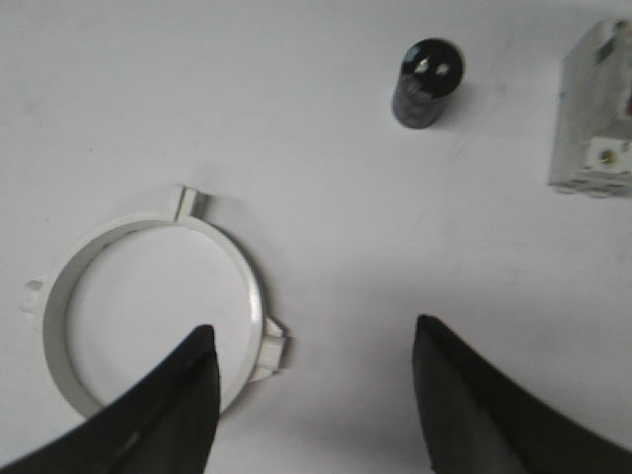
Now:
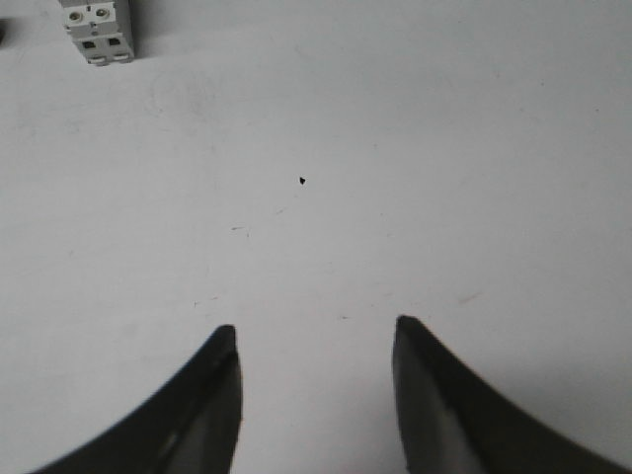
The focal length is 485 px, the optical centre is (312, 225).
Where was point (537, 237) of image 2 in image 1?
out of view
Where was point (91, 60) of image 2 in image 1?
[556, 184]
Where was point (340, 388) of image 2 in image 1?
out of view
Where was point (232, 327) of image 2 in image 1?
on the gripper
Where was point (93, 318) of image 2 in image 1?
out of view
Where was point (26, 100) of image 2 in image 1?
[456, 215]
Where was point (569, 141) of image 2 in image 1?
out of view
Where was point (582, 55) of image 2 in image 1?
out of view
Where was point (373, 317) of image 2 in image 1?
out of view
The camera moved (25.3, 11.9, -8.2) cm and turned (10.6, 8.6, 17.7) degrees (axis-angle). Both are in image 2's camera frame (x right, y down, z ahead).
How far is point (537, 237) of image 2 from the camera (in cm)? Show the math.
Same point in image 1: out of view, so can't triangulate
Depth ≈ 34.4 cm
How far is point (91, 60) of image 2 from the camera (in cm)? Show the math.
Same point in image 1: (556, 184)
Lens distortion: small
Corrected for the turn = (556, 184) rotated by (-10.6, -8.6, -17.7) degrees = (461, 216)
Disparity in x = 461 - 91 = 370 px
Pixels from centre = 461 - 312 = 149 px
Depth = (focal length × move right - pixels from centre × move ahead) / disparity = (485 × 25.3 - 149 × (-8.2)) / 370 = (12270.5 - (-1221.8)) / 370 = 13492.3 / 370 = 36.5 cm
